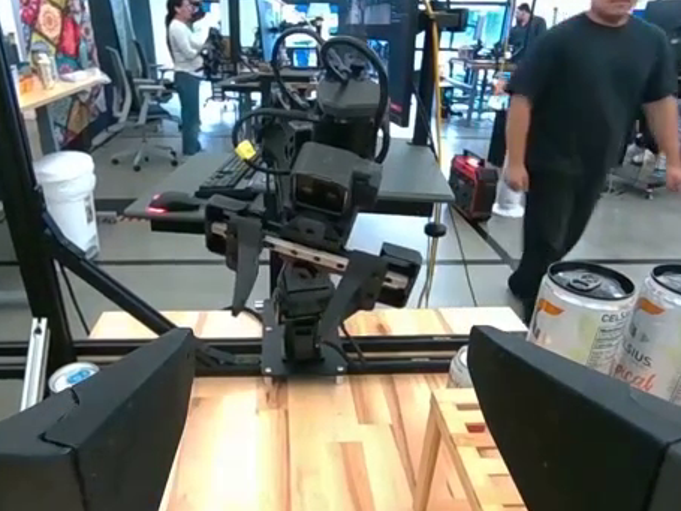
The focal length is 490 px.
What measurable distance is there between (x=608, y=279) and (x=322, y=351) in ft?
1.52

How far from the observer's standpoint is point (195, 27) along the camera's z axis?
3982mm

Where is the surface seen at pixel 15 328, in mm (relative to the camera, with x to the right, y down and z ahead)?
(-1543, 349, 2123)

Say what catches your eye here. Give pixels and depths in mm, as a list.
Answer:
- person [579, 123]: 1971 mm

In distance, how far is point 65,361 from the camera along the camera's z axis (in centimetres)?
66.7

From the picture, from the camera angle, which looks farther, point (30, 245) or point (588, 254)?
point (588, 254)

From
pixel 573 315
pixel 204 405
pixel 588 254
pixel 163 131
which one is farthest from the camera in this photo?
pixel 163 131

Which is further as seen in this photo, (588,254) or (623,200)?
(623,200)

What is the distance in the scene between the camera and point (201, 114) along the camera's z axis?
4.54 m

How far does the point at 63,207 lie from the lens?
101.94 inches

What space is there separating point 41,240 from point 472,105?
523.2cm

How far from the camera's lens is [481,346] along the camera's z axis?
0.343 ft

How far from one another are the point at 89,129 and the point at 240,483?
496.1 cm

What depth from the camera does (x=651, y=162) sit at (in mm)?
4959

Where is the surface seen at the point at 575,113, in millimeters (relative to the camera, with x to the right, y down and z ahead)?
(898, -547, 1956)

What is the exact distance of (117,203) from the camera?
3.57 metres

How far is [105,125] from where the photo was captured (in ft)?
16.09

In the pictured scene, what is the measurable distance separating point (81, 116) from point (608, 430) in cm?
529.1
